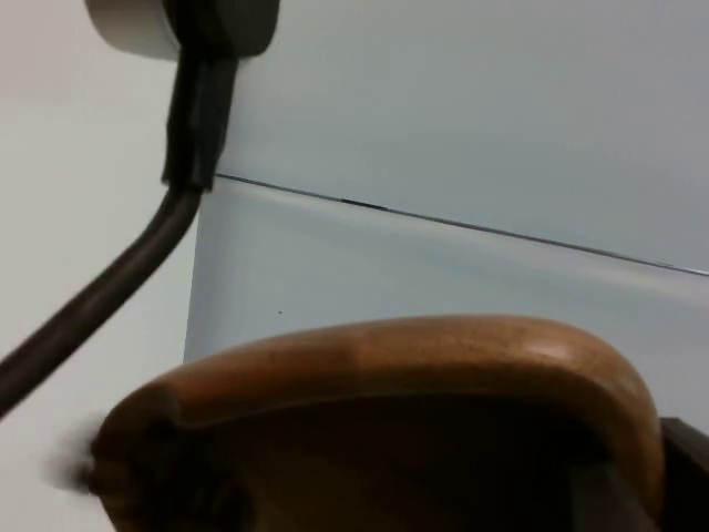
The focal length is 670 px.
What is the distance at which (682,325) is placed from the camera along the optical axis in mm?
487

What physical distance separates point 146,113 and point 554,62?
0.304 meters

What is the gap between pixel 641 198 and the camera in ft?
1.582

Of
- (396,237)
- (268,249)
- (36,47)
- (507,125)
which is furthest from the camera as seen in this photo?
(268,249)

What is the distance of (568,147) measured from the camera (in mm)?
494

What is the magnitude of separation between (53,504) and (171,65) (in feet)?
1.145

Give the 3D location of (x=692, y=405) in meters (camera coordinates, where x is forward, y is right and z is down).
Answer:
(0.493, 0.246, 0.087)

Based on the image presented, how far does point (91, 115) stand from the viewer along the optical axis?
18.39 inches

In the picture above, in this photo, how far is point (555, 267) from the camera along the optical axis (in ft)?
1.680

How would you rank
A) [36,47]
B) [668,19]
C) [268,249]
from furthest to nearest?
[268,249] > [668,19] > [36,47]

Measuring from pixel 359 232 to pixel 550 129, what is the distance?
172 mm

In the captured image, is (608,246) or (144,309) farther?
(144,309)

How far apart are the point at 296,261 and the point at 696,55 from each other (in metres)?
0.343

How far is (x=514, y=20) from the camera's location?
49.4cm

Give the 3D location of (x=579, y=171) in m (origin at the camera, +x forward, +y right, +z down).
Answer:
(0.494, 0.165, -0.083)

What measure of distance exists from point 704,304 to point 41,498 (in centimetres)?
49.9

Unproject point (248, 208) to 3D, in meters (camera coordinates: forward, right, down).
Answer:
(0.616, -0.095, -0.070)

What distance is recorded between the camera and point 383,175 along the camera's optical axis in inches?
21.83

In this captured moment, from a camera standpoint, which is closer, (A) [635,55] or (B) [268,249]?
(A) [635,55]

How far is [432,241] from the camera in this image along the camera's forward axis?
54.5 cm

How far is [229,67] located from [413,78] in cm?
43.8

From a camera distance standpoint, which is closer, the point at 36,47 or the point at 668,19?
the point at 36,47

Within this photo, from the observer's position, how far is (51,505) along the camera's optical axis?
20.29 inches
